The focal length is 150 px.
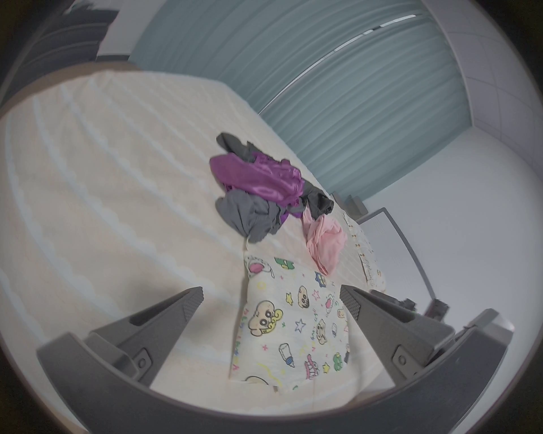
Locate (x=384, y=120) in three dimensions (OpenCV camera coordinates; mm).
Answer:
(1154, -982, 1078)

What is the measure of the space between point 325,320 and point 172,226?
0.327 m

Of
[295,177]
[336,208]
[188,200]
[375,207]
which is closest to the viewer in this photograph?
[188,200]

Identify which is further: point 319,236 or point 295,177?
point 319,236

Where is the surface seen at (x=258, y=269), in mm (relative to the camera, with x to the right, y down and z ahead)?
(-18, 80, 214)

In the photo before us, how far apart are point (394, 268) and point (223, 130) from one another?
1.607 metres

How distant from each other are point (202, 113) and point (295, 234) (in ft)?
1.588

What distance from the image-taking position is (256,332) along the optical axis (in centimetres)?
14.4

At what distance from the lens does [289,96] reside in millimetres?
1065

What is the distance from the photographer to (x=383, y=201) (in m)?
1.515

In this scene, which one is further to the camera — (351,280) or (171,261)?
(351,280)

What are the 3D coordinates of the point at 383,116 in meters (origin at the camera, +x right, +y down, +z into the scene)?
(1.136, -1.012, 1.054)

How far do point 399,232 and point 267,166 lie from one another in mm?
1597

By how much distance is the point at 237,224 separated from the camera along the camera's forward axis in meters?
0.248

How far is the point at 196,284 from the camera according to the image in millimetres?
162

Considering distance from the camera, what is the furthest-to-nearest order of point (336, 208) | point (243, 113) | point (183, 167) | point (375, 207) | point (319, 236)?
point (375, 207), point (336, 208), point (243, 113), point (319, 236), point (183, 167)

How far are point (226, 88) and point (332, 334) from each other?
1.334 metres

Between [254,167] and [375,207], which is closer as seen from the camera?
[254,167]

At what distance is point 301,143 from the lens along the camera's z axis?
1.366 meters

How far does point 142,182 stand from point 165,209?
2.14 inches

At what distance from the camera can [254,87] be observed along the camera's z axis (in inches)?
40.05

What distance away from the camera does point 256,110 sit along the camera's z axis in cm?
115.9

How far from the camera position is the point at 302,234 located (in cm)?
46.5
